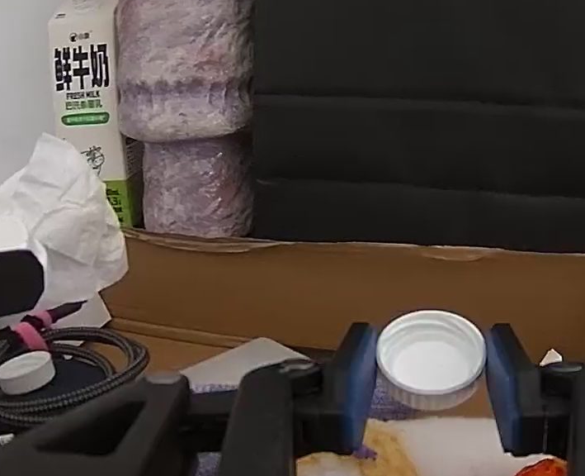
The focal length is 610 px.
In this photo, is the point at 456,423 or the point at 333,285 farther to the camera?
the point at 333,285

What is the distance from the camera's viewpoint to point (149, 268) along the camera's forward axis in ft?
1.183

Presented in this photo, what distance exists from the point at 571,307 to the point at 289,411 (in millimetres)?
240

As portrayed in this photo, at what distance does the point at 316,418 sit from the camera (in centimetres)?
9.4

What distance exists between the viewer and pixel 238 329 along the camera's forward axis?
354mm

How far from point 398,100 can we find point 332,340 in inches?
7.10

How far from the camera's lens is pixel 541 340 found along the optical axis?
294mm

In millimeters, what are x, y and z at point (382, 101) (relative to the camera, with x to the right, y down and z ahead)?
(62, -96, 422)

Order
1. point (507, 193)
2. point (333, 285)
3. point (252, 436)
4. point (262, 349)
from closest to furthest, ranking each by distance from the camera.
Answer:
point (252, 436) < point (262, 349) < point (333, 285) < point (507, 193)

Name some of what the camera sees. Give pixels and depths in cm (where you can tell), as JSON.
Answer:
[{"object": "smaller white cap", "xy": [431, 357], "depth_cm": 13.6}, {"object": "open cardboard box", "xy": [348, 283], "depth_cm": 31.8}, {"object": "coiled braided cable", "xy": [101, 361]}, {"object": "small white cap", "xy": [26, 373], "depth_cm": 26.1}]

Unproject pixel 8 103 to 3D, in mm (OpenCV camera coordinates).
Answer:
(-369, -159, 711)

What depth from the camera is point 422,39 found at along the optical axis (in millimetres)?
398

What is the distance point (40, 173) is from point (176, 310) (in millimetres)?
169

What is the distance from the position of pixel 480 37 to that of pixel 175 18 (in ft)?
0.761

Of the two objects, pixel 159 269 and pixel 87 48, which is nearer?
pixel 159 269

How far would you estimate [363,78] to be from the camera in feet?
1.387

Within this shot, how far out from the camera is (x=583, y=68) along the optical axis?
13.82 inches

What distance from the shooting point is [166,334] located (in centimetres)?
37.1
